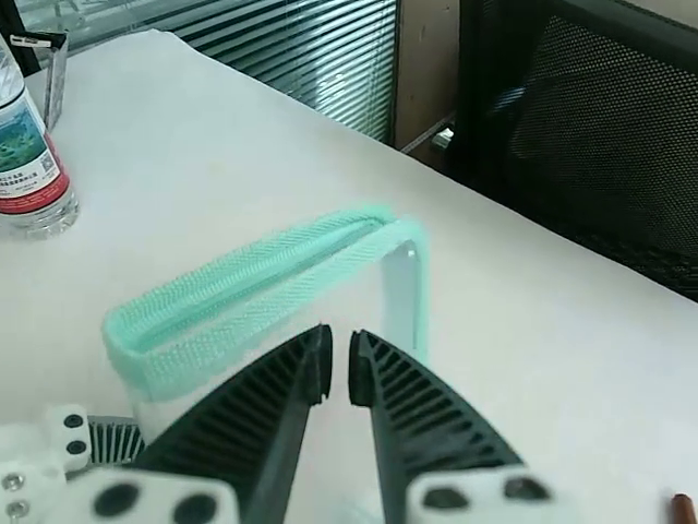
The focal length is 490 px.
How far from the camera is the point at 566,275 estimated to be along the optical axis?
0.440m

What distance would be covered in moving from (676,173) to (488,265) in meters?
0.218

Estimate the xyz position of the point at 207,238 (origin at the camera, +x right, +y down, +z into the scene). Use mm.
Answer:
(-135, -21, 436)

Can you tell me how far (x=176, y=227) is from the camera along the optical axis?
17.34 inches

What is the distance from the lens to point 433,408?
0.336ft

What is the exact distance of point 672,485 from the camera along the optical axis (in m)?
0.322

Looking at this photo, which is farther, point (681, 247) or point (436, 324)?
point (681, 247)

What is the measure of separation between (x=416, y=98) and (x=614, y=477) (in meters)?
1.090

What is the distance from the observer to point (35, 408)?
32.1cm

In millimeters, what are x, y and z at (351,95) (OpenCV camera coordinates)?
(-20, -398, 1176)

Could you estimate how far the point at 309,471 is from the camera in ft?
1.037

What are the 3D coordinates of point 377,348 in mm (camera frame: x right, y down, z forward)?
(5, 22, 125)

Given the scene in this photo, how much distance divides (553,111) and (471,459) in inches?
20.35

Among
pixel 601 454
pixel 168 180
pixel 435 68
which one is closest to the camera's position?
pixel 601 454

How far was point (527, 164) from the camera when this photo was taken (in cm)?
59.7

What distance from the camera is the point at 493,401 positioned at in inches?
13.99

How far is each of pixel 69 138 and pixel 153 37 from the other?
0.238m

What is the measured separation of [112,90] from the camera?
57.6 cm

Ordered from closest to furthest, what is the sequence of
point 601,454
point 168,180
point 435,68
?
point 601,454, point 168,180, point 435,68

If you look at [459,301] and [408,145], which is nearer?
[459,301]

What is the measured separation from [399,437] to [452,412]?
0.045ft

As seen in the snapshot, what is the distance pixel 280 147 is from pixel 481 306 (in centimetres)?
27.6

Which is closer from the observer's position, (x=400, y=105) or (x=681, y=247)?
(x=681, y=247)
